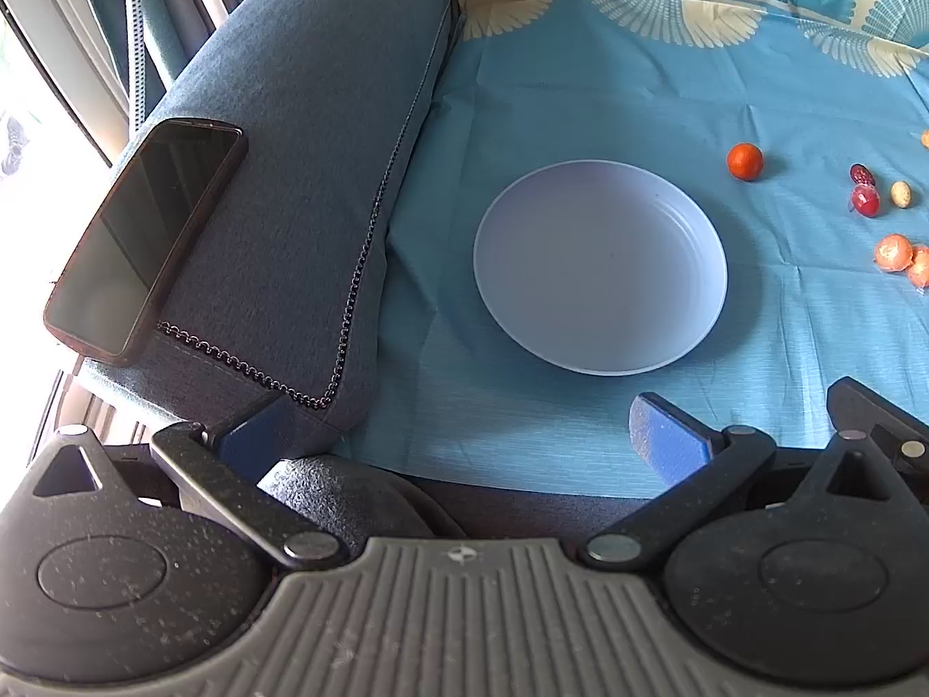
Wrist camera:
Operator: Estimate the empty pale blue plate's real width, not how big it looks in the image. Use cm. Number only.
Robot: 20.1
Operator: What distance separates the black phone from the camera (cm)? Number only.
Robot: 25.3
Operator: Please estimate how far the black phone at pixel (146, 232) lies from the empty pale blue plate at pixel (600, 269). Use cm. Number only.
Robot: 32.4
